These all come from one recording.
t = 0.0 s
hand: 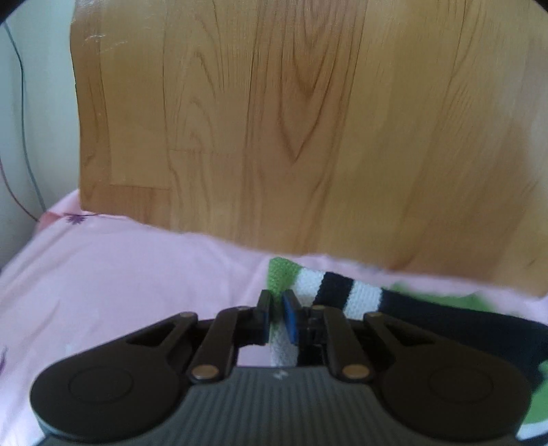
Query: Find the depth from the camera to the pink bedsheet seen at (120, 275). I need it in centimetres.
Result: 18.3cm, roughly.
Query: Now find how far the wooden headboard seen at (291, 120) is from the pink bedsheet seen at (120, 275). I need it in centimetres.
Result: ~19.9cm
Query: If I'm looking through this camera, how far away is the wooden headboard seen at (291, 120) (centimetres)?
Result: The wooden headboard seen at (291, 120) sits about 21.3cm away.
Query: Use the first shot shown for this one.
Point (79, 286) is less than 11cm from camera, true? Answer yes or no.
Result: no
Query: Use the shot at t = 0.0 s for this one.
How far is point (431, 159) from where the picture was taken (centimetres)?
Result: It's about 20.9cm away.
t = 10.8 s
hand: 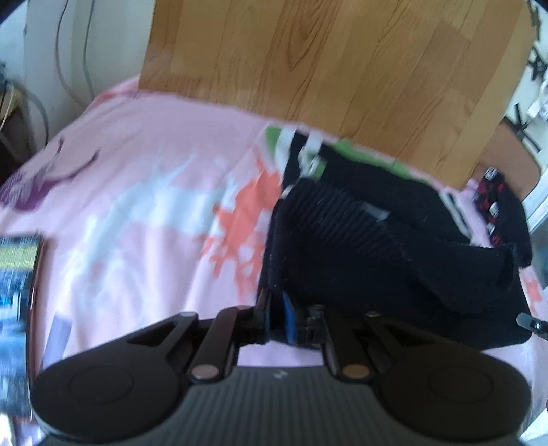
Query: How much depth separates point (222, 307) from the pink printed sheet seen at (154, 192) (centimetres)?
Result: Roughly 5.0cm farther from the camera.
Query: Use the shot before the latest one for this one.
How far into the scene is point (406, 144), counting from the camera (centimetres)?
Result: 20.7cm, roughly.
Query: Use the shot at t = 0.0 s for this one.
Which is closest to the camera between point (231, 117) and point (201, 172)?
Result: The nearer one is point (231, 117).
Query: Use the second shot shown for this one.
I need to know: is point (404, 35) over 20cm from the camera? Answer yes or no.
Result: yes
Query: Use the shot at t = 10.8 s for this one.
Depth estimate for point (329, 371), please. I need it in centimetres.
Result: Looks like 6.3cm.
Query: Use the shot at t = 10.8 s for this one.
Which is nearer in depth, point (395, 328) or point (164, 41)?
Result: Point (395, 328) is the nearer one.
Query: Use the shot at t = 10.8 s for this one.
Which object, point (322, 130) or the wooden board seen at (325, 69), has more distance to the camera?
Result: Point (322, 130) sits farther back.
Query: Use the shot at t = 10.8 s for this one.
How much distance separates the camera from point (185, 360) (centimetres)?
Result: It's about 6.9cm away.
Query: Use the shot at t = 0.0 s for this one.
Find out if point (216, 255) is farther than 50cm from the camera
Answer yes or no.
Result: no
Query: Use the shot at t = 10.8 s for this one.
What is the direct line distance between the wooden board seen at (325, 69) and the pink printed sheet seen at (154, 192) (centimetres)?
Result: roughly 34.4cm
